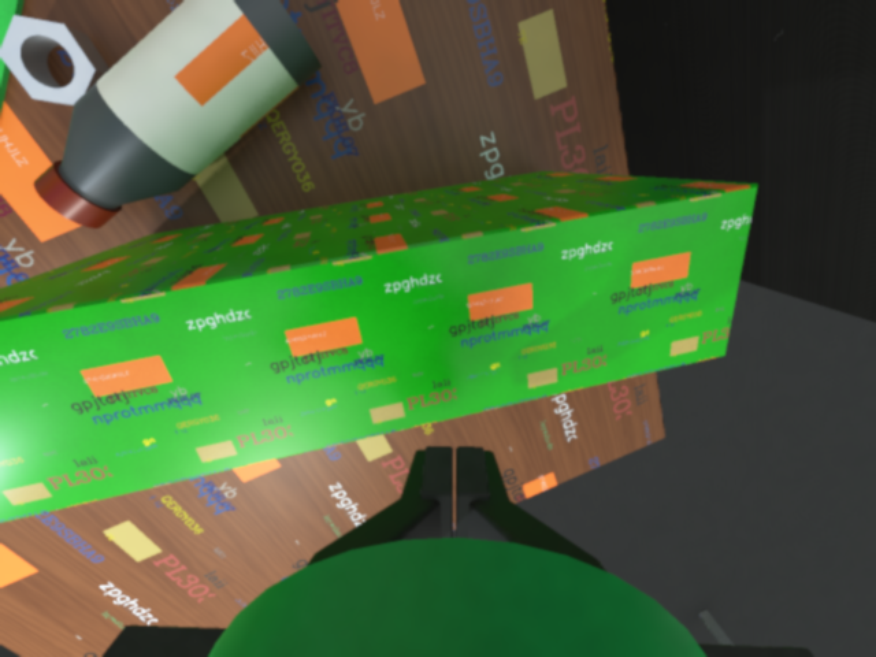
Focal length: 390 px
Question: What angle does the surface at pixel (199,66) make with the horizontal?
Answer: 3°.

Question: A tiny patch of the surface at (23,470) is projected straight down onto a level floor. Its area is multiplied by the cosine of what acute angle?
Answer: 0°.

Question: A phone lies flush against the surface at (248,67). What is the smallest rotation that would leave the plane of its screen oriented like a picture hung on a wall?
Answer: 61°.

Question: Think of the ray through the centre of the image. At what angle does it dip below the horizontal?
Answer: 65°.

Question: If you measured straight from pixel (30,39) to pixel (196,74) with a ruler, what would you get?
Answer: 8.5 cm.

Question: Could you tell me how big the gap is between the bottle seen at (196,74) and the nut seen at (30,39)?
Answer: 0.6 cm.

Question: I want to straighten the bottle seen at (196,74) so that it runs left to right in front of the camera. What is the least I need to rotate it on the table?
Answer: 36°.

